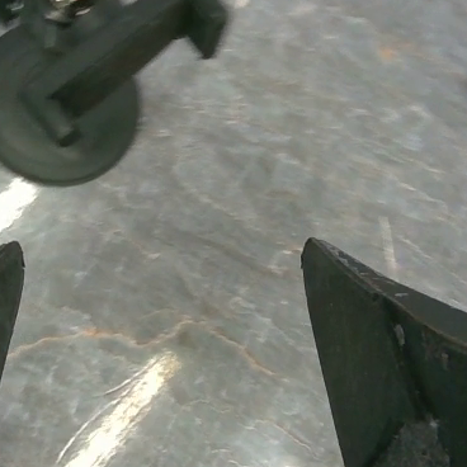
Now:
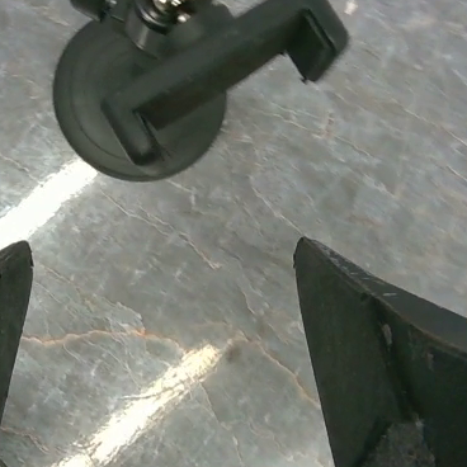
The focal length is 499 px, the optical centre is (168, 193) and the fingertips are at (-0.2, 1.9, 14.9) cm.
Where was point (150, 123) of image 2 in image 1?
[67, 110]
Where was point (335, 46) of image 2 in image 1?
[216, 25]
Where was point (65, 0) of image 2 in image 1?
out of view
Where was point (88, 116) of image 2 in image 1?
[10, 130]
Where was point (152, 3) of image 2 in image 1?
[50, 2]
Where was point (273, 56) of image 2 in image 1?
[172, 40]
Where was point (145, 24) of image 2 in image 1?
[48, 24]
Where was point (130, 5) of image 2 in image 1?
[34, 10]
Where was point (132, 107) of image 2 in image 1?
[47, 94]
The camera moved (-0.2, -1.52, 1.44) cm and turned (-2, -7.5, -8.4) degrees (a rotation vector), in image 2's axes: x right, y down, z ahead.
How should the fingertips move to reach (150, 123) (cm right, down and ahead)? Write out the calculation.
Same point in image 1: (67, 110)
Lens distortion: small
Without the rotation = (67, 110) rotated by (2, 7.5, 8.4) degrees = (147, 84)
Shift in y = 84 - 123 = -39 px
Pixels from centre = 84 - 193 = -109 px
Depth = (focal length * move down - pixels from centre * move ahead) / shift = (499 * (-1.52) - (-109) * 1.44) / (-39) = (-758.48 - (-156.96)) / (-39) = -601.52 / (-39) = 15.4 cm
Right of the camera = (x - centre x) * depth / focal length = (150 - 168) * 15.4 / 499 = -0.6 cm
Down from the camera = (y - centre y) * depth / focal length = (123 - 193) * 15.4 / 499 = -2.2 cm
From the fingertips = (right, down, depth) - fingertips = (-0.6, -2.2, 15.4) - (-0.2, 1.9, 14.9) = (-0.4, -4.1, 0.5) cm
If I closed now, would that point be between the fingertips? no
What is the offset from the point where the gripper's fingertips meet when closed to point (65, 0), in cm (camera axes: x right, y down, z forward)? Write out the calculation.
Same point in image 1: out of view, so can't triangulate
Depth: about 32.5 cm
Right of the camera: about -6.8 cm
Down from the camera: about -12.7 cm
From the fingertips = (right, down, depth) - fingertips = (-6.8, -12.7, 32.5) - (-0.2, 1.9, 14.9) = (-6.6, -14.6, 17.6) cm
If I closed now, would that point be between the fingertips? no
